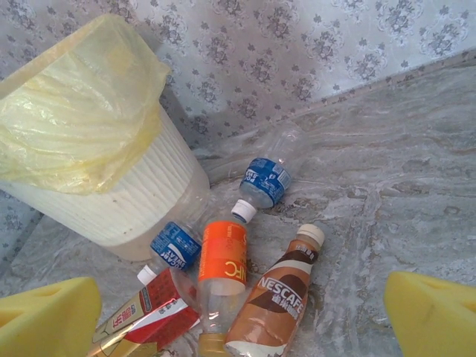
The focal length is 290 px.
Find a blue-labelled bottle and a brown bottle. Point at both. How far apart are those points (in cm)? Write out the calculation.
Blue-labelled bottle: at (270, 172), depth ≈ 40.4 cm
Brown bottle: at (262, 331), depth ≈ 26.5 cm
Offset in the image plane ≈ 15.0 cm
Depth offset = 40.4 − 26.5 = 13.9 cm
Straight-line distance = √(offset in the image plane² + depth offset²) = √(15.0² + 13.9²) = 20.5 cm
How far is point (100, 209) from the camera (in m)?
0.378
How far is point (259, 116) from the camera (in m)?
0.604
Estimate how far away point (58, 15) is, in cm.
49.7
